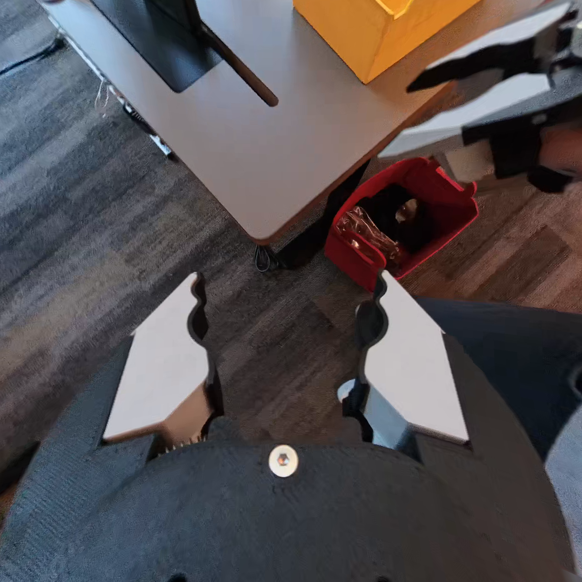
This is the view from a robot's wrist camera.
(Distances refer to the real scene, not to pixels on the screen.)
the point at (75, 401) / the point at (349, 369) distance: 1.061 meters
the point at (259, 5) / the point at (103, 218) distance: 1.077 meters
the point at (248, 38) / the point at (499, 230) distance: 1.221 meters
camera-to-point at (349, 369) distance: 1.036 meters
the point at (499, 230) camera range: 1.088 meters
